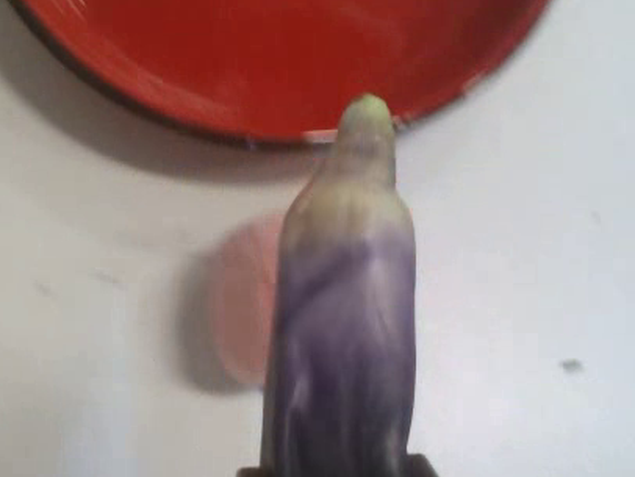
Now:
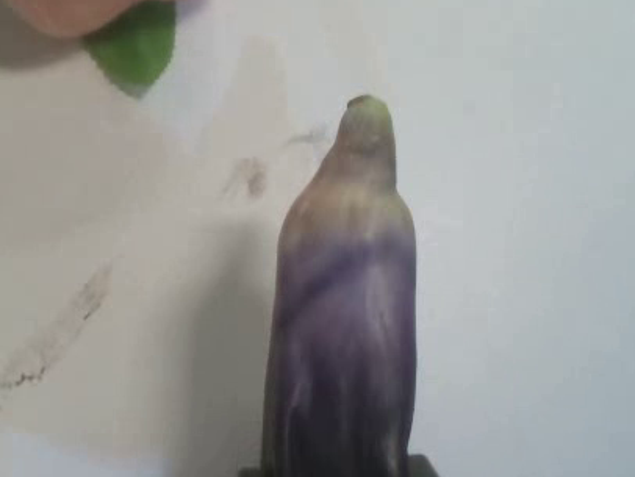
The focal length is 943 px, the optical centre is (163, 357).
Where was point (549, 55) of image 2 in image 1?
[578, 466]
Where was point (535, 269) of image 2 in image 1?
out of view
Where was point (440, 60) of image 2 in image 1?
[499, 453]
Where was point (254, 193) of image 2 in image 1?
out of view
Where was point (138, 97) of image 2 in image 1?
hidden
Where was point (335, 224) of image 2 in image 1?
moved
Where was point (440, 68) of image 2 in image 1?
[498, 459]
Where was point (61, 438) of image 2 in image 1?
out of view
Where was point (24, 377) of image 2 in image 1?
out of view
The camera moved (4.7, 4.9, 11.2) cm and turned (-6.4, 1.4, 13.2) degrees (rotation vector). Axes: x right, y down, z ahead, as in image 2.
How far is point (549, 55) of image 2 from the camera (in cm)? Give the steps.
In image 1: (578, 466)
Lens distortion: small
With the camera's turn undone = (578, 466) rotated by (6.4, -1.4, -13.2) degrees = (552, 267)
Disparity in y = 267 − 55 = 212 px
Pixels from centre = 267 − 357 = -90 px
Depth = (focal length × move down − pixels from centre × move ahead) / disparity = (943 × 4.9 − (-90) × 11.2) / 212 = (4620.7 − (-1008)) / 212 = 5628.7 / 212 = 26.6 cm
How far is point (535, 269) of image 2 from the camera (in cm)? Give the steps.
In image 1: out of view, so can't triangulate
Estimated depth ≈ 26.2 cm
